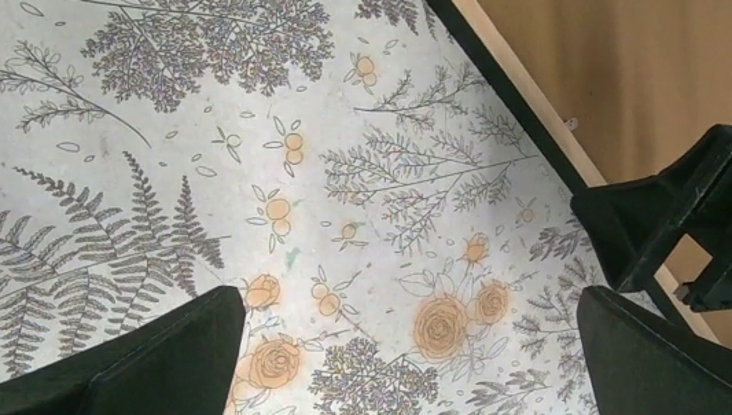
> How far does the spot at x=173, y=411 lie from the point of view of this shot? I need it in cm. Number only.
10.8
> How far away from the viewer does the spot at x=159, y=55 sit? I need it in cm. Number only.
28.9
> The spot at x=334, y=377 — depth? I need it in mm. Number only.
334
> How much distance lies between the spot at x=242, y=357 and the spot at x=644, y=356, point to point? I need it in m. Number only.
0.244
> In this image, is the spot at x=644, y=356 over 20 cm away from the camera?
no
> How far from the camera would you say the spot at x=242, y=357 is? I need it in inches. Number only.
12.2
